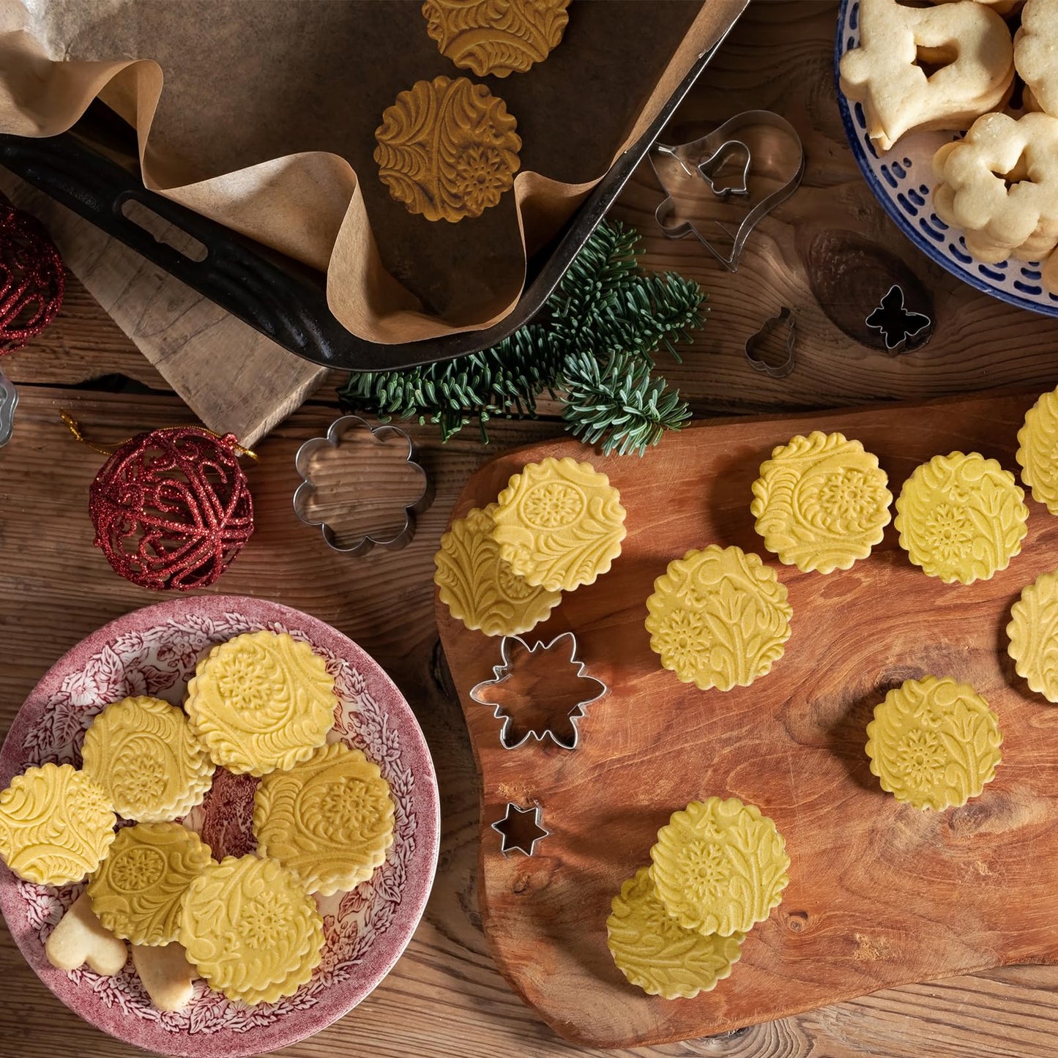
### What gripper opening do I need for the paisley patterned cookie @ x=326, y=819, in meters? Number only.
0.065

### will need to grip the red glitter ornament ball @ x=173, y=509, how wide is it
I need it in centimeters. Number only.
7.3

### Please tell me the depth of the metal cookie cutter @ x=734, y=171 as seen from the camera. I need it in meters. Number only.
0.674

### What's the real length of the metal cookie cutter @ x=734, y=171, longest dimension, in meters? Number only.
0.072

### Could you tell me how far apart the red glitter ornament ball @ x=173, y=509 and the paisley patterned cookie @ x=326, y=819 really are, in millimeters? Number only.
148

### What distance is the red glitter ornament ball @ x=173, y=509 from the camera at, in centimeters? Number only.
64.3

